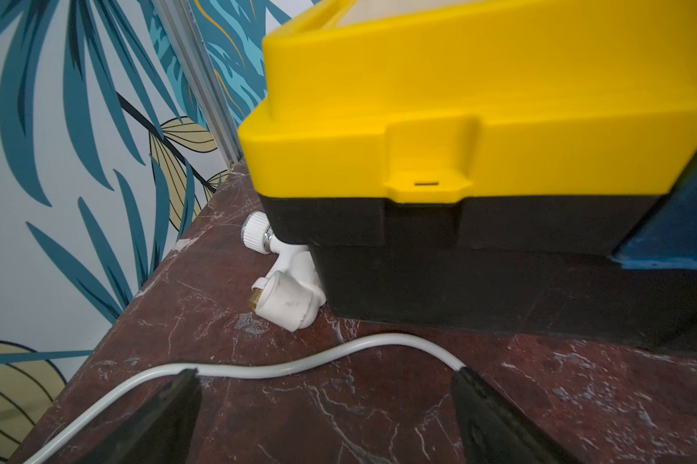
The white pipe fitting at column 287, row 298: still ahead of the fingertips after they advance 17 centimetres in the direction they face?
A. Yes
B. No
B. No
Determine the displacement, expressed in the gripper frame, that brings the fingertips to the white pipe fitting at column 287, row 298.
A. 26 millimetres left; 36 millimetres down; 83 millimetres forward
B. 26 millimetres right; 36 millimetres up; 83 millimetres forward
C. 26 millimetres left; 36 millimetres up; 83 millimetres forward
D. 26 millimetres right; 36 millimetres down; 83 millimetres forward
A. 26 millimetres left; 36 millimetres down; 83 millimetres forward
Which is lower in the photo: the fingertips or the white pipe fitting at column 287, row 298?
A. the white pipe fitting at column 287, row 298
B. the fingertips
B. the fingertips
